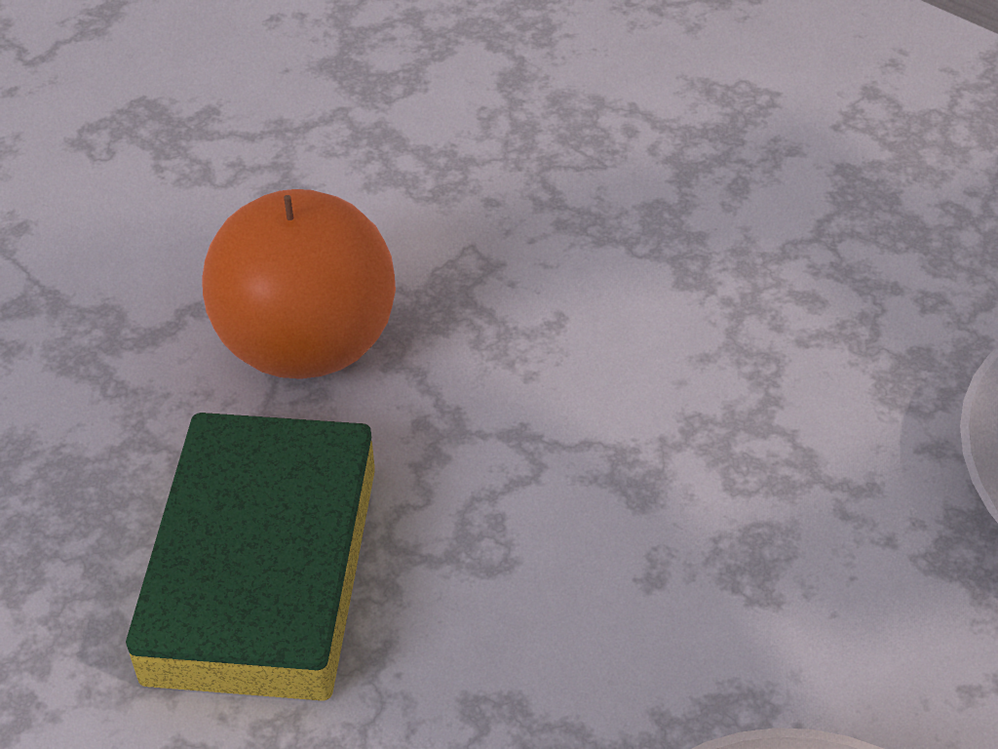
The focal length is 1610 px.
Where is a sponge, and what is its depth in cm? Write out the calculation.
Pixel: (254, 558)
Endpoints: (157, 536), (354, 574)
Apparent size = √((354 - 157)² + (574 - 536)²) = 201 px
Real size ≈ 6.7 cm
Depth = focal length × real size / apparent size = 1610 × 6.7 / 201 = 53.7 cm
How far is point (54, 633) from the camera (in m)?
0.546
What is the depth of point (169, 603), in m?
0.523
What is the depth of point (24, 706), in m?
0.527
